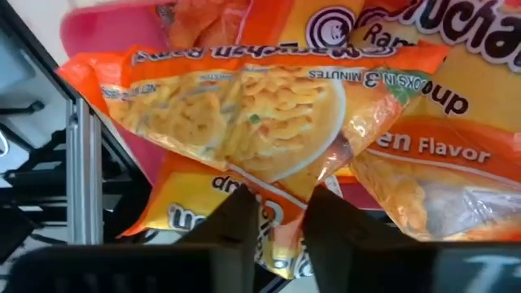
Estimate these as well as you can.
**Operator question: is the orange packets near 245,115 on the right of the gripper?**
no

**Looking at the wrist feed, should the fingers be moved up or down to point at the orange packets near 245,115?**
up

